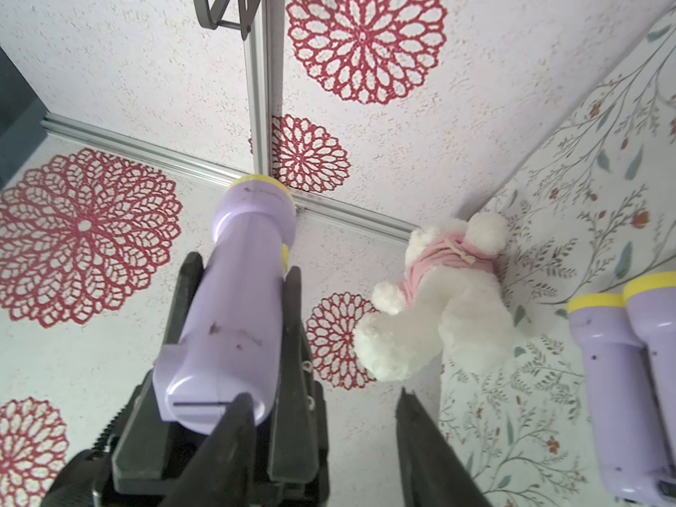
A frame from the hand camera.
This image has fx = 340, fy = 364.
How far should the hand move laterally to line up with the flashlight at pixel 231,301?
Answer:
left 3 centimetres
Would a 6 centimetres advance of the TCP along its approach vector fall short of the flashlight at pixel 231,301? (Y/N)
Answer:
N
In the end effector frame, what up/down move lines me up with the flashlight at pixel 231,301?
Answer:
up 1 centimetre
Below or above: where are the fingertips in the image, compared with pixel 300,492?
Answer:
above
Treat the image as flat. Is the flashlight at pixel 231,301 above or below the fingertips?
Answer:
above
